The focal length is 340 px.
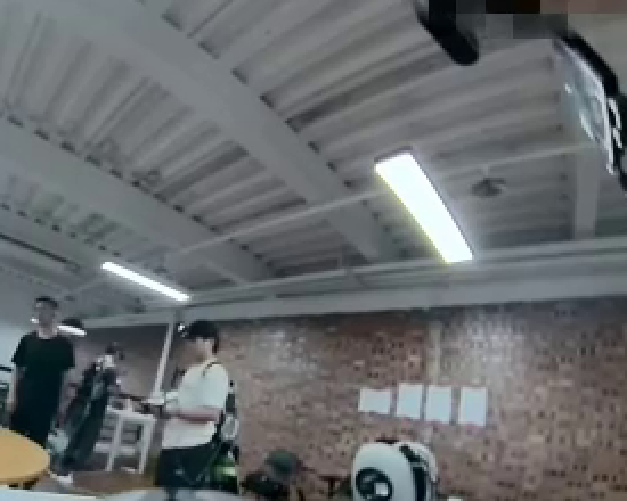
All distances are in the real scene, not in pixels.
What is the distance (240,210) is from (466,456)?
2.713 metres

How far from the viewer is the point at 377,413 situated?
2947 mm

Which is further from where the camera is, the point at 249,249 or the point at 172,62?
the point at 249,249

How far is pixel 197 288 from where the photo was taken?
4.796 meters

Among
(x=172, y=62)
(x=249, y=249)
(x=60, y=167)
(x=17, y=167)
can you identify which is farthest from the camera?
(x=249, y=249)

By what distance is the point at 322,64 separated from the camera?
1.850 metres

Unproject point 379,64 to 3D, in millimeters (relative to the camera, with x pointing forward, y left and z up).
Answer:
(1841, -381, 943)

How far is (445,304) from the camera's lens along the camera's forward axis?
313.5 centimetres

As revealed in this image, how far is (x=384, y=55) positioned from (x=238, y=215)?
6.207ft

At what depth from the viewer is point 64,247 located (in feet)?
11.831

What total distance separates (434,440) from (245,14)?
3042mm

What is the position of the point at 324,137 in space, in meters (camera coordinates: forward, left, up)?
(2.331, -0.093, 0.717)

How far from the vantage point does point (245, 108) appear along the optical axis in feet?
6.155

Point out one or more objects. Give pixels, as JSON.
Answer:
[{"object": "brick wall", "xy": [527, 420]}]

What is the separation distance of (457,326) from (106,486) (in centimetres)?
349.0

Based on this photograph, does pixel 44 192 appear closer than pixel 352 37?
No

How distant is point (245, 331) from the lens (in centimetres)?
413.9

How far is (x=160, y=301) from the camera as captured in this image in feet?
14.843
